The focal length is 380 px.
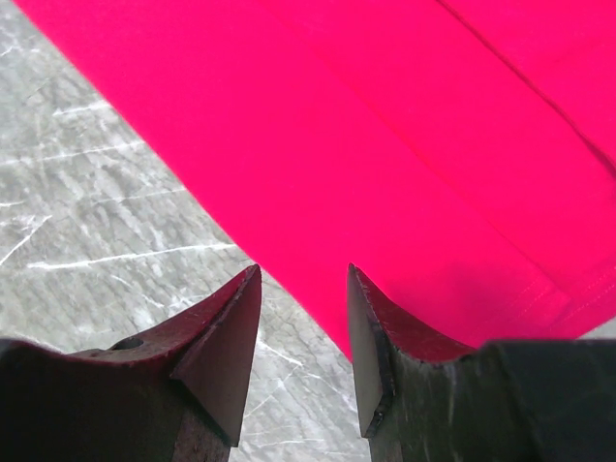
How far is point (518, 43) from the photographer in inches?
7.17

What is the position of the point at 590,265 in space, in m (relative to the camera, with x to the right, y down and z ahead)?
(0.148, 0.018, 0.195)

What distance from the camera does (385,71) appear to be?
8.05 inches

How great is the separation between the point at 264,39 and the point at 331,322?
0.566 ft

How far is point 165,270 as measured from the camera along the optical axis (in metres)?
0.27

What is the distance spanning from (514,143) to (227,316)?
17.4 centimetres

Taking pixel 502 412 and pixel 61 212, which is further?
pixel 61 212

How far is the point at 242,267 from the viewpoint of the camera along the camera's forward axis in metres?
0.25

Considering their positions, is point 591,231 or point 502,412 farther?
point 591,231

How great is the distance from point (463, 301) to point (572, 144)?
9.9cm

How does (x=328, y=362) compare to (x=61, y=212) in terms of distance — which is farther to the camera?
(x=61, y=212)

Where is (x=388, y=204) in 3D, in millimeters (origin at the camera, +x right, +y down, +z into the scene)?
(46, -15, 215)

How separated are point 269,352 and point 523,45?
22.9 centimetres

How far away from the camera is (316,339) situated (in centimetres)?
24.6

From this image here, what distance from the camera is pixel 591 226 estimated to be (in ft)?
0.63

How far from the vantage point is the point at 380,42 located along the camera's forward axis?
7.97 inches

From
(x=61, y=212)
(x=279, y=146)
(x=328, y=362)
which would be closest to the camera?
(x=279, y=146)

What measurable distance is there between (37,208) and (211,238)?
14.4cm

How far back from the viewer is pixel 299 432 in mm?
262

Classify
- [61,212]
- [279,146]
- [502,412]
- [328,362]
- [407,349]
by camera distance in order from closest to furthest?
1. [502,412]
2. [407,349]
3. [279,146]
4. [328,362]
5. [61,212]

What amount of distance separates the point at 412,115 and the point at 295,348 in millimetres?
161

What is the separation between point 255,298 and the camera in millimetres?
137

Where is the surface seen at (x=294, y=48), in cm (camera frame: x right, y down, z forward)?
(-0.7, -10.3, 21.5)
